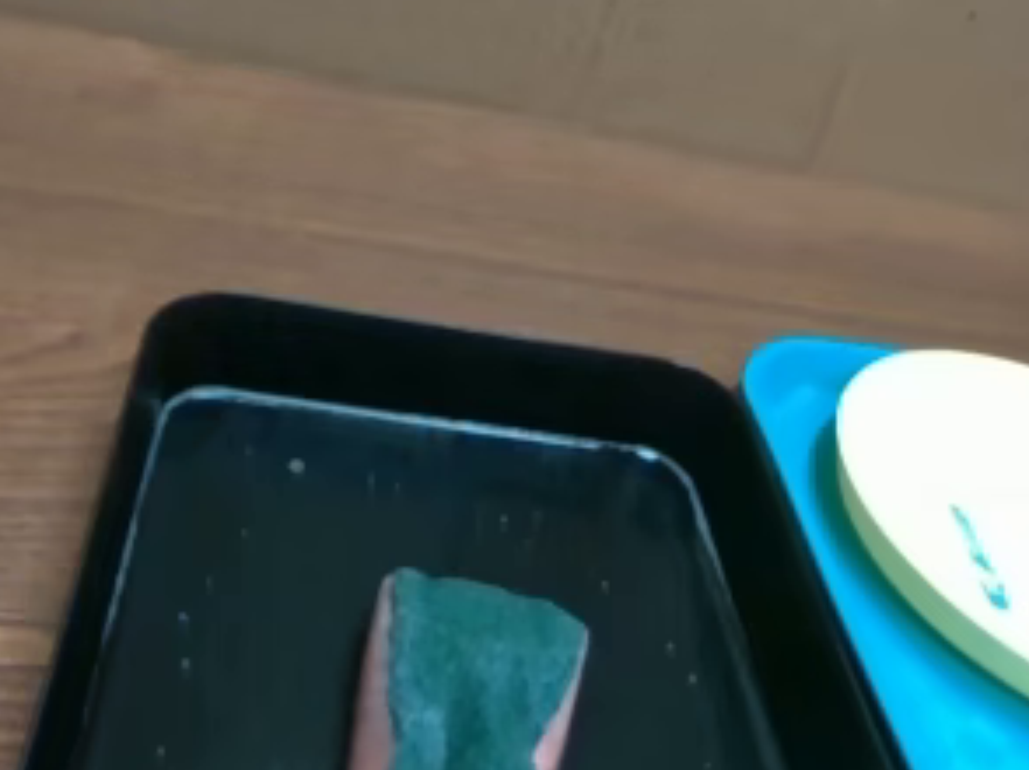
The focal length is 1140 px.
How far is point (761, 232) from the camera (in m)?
0.58
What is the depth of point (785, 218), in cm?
60.1
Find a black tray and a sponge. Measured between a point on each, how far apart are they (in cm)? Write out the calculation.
Black tray: at (344, 442), depth ≈ 34.9 cm
Sponge: at (470, 680), depth ≈ 26.3 cm
Difference in the image plane ≈ 5.9 cm
Depth difference = 34.9 − 26.3 = 8.6 cm
Total distance = √(difference in the image plane² + depth difference²) = √(5.9² + 8.6²) = 10.4 cm
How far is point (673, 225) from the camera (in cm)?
55.9
